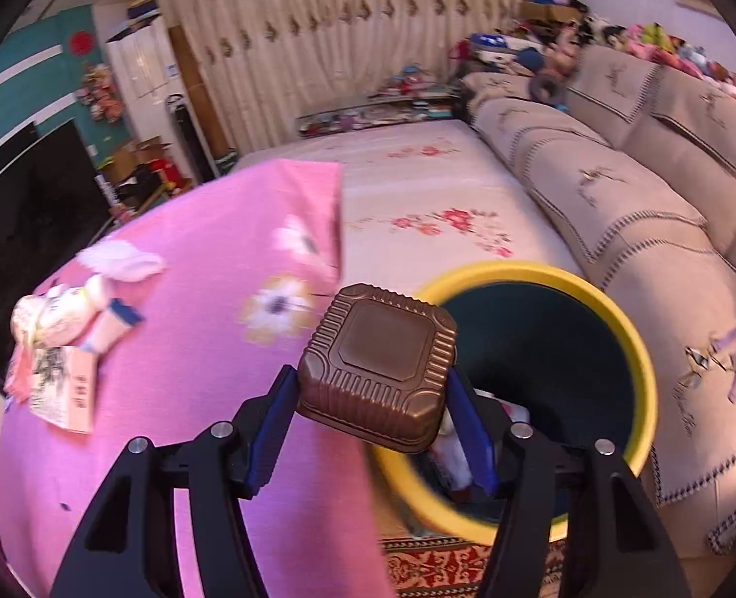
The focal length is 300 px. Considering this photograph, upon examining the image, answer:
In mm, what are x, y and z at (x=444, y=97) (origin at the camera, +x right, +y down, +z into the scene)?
(578, -1525, 1849)

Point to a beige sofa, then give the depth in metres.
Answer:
(618,197), 0.592 metres

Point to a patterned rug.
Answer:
(437, 569)

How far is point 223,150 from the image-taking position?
2257 millimetres

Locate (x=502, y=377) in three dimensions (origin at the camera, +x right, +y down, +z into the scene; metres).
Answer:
(0.164, 0.097, 0.334)

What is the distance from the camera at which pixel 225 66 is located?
178.1 cm

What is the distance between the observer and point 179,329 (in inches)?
8.21

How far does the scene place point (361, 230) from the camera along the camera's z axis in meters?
1.118

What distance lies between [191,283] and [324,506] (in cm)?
21.9

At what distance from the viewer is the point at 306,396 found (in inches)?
4.42

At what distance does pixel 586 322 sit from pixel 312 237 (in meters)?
0.272

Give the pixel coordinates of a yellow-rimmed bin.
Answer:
(638, 349)

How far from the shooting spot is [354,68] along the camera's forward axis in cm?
200.1

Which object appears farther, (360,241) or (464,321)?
(360,241)

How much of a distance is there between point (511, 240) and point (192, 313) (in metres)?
0.997

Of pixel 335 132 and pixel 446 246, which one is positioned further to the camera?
pixel 335 132

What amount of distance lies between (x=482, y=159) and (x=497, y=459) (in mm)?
1641

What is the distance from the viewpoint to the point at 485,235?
0.987 metres

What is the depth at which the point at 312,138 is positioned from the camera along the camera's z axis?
2.073 m

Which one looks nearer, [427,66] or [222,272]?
[222,272]

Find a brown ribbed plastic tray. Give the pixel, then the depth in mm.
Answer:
[378,364], 113 mm
